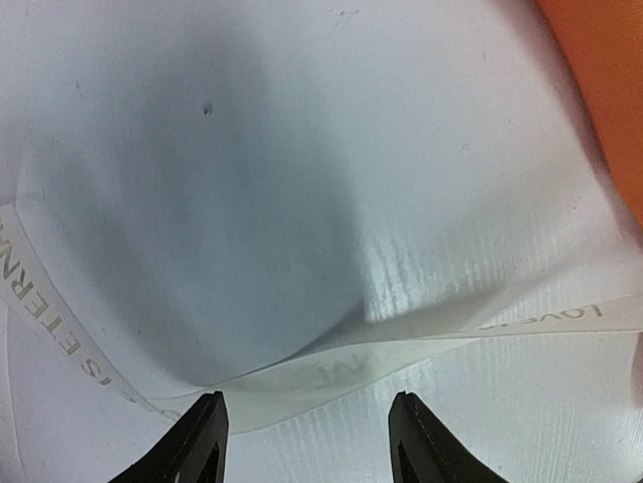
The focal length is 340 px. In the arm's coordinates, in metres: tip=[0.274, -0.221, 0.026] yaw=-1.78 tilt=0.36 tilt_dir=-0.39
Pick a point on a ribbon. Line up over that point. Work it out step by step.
Ribbon: at (342, 367)
Where the gripper would land: (309, 365)
Offset right in the picture ≈ 0.013 m
Offset up in the picture ≈ -0.001 m
Picture right, in the arm's axes = (cos(yaw), sin(yaw)) = (cos(-1.78), sin(-1.78)) = (-0.208, -0.978)
Picture up, in the arm's axes = (-sin(yaw), cos(yaw)) = (0.978, -0.208)
Move = offset right × picture right + offset up × picture up = 0.013 × (-0.208, -0.978) + (-0.001) × (0.978, -0.208) = (-0.004, -0.013) m
Goal = tip + move = (0.274, -0.221) + (-0.004, -0.013) = (0.270, -0.234) m
Length of the move = √((-0.004)² + (-0.013)²) = 0.014 m
Lined up before moving (within 0.02 m)? 0.014 < 0.02, so yes
